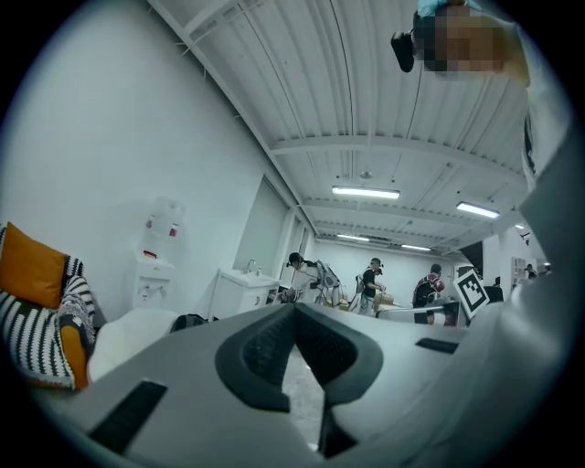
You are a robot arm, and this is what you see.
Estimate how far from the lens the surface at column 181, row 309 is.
roughly 114.9 cm
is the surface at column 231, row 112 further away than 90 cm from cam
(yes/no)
yes
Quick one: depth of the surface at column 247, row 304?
roughly 148.8 cm
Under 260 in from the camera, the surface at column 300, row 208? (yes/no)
yes
